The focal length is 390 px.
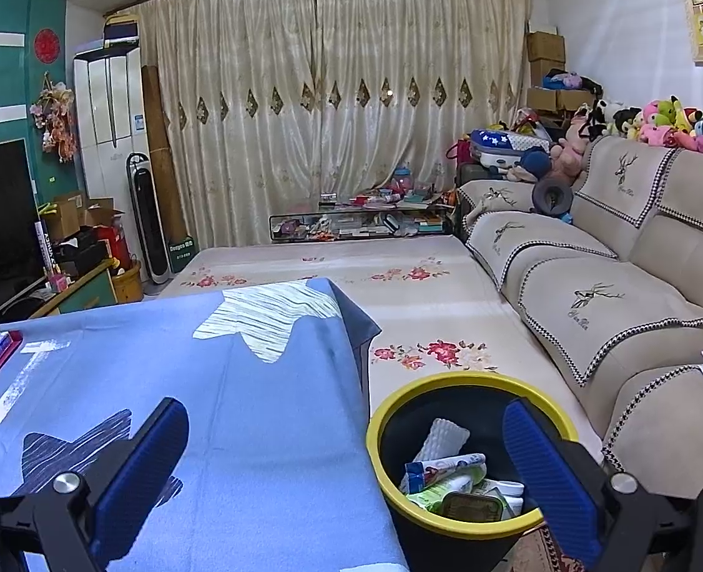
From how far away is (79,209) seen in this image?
195.6 centimetres

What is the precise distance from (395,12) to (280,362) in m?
2.904

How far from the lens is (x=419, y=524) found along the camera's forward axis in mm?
291

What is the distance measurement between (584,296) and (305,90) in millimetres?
2455

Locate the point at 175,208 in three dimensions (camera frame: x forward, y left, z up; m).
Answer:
(2.832, 1.420, 0.633)

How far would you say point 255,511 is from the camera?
0.262m

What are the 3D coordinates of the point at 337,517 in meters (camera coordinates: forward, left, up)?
(0.257, 0.010, -0.178)

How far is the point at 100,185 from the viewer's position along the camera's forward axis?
7.453 ft

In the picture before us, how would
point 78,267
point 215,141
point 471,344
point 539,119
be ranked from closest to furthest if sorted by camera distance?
1. point 471,344
2. point 78,267
3. point 539,119
4. point 215,141

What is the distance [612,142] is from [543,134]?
2.529 feet

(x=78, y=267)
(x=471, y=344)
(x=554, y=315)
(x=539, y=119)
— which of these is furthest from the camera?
(x=539, y=119)

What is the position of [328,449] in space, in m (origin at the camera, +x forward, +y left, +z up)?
(0.325, 0.021, -0.147)

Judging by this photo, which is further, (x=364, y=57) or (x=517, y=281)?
(x=364, y=57)

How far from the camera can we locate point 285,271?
2235mm

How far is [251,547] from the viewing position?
0.755 ft

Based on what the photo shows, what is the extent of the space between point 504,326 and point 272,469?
54.41 inches

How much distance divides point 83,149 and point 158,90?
822mm

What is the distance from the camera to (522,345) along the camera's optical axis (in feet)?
4.447

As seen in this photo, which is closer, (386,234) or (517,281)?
(517,281)

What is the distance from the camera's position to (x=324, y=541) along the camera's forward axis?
0.780ft

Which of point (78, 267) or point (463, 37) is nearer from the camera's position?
point (78, 267)

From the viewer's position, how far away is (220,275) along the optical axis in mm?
2241

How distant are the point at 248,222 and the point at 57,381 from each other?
8.983ft
